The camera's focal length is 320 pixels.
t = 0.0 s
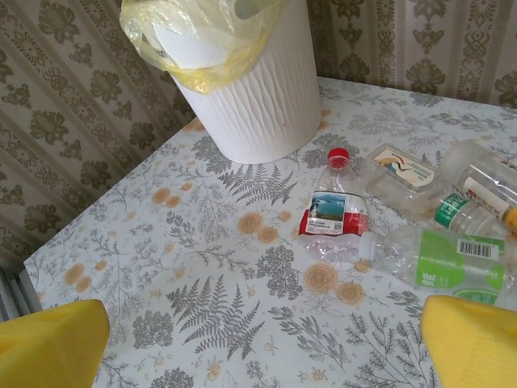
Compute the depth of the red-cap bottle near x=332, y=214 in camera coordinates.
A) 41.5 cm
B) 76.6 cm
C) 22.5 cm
A) 41.5 cm
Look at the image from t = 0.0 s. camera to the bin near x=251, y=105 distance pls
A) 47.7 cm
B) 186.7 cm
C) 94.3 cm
A) 47.7 cm
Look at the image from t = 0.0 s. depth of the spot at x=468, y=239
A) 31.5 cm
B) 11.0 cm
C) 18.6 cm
A) 31.5 cm
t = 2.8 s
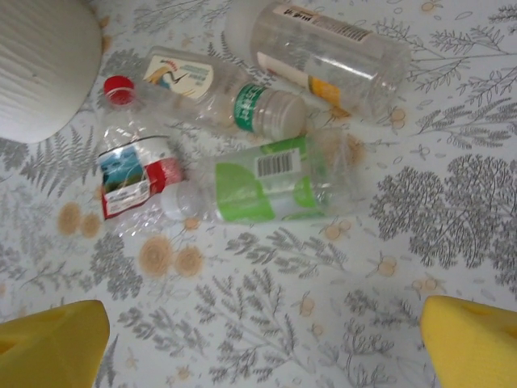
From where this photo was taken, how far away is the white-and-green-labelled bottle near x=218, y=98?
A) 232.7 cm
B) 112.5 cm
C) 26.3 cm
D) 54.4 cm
C) 26.3 cm
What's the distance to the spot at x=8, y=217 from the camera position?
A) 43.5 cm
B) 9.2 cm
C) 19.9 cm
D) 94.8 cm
A) 43.5 cm
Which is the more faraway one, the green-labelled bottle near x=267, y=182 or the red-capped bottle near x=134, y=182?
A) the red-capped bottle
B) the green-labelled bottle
A) the red-capped bottle
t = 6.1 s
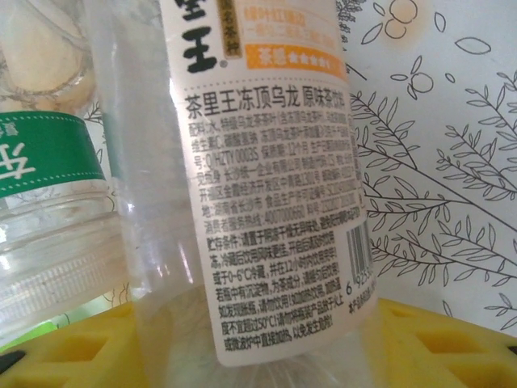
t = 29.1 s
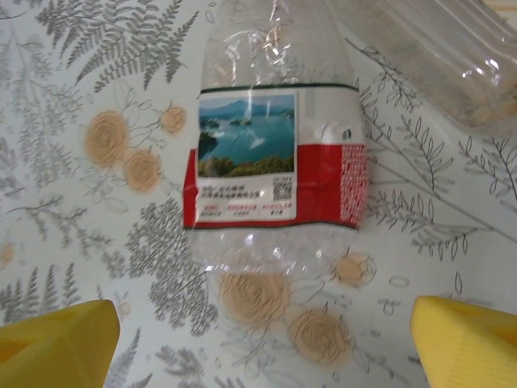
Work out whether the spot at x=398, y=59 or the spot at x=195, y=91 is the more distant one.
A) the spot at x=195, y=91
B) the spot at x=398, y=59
A) the spot at x=195, y=91
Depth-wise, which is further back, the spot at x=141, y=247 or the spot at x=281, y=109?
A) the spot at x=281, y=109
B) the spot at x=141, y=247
B) the spot at x=141, y=247
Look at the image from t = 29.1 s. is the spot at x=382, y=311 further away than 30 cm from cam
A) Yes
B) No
B) No
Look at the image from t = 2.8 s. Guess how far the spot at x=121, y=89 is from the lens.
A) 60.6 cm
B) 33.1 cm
B) 33.1 cm
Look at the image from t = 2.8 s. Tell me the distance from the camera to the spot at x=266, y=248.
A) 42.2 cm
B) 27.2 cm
B) 27.2 cm
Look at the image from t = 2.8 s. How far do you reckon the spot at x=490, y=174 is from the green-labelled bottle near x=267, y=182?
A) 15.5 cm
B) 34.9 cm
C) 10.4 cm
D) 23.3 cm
A) 15.5 cm
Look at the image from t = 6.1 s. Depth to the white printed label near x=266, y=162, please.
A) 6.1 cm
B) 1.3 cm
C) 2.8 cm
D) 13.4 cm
A) 6.1 cm
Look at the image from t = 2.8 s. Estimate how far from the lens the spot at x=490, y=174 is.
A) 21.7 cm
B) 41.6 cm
A) 21.7 cm
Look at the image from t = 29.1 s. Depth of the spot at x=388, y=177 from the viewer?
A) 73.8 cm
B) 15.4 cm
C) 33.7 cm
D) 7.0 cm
B) 15.4 cm
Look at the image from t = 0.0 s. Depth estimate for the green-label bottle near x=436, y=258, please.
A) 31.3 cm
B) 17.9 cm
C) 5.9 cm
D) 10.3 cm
A) 31.3 cm
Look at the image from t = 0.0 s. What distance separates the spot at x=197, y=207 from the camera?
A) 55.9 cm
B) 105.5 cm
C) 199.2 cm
A) 55.9 cm
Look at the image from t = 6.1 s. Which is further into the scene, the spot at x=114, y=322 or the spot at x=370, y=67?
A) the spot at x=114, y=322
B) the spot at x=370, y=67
B) the spot at x=370, y=67
